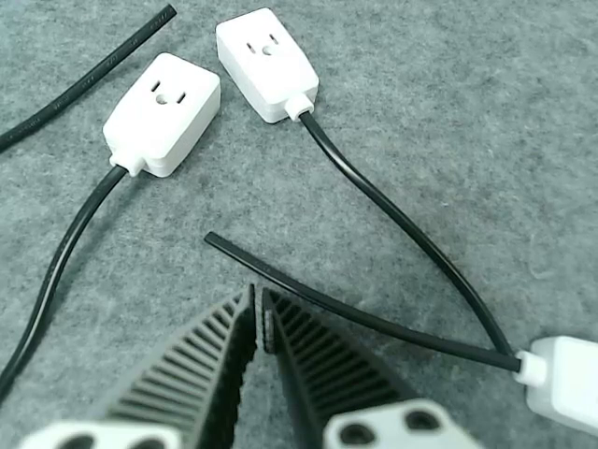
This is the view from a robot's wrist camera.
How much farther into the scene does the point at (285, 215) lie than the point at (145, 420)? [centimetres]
9.9
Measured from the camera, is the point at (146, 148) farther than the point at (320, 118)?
no
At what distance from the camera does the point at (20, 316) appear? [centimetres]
15.1
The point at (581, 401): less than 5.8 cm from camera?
no
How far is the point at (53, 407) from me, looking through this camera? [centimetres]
14.1
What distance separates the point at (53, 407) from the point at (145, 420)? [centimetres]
8.7
